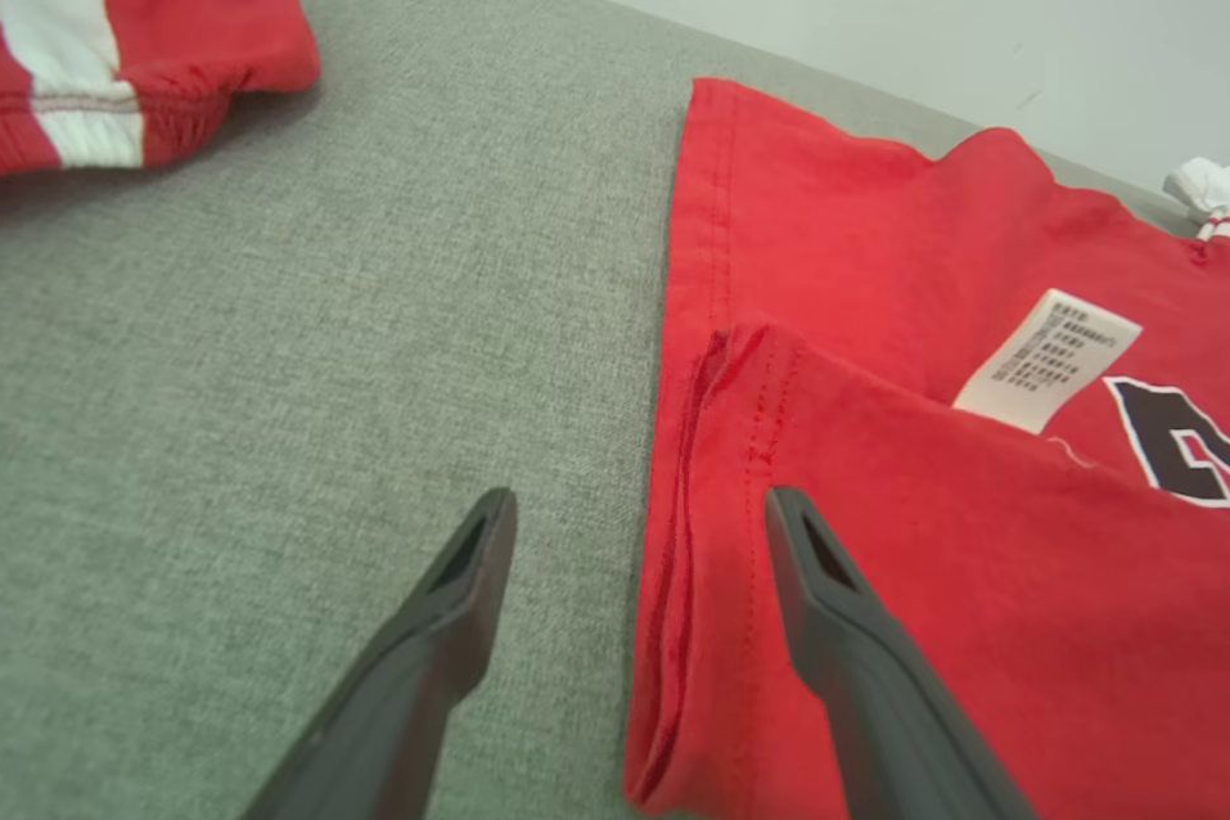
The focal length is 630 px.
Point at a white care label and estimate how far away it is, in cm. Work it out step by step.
Position in the image: (1071, 338)
Opposite edges: (998, 420), (1097, 308)
Size in pixels = √((1097 - 998)² + (420 - 308)²) = 149 px
Real size ≈ 3.3 cm
Depth = focal length · real size / size in pixels = 630 · 3.3 / 149 = 14.0 cm
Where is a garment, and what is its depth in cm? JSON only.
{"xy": [1162, 570], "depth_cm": 13.7}
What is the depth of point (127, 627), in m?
0.10
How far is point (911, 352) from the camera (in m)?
0.17
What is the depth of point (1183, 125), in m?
0.52
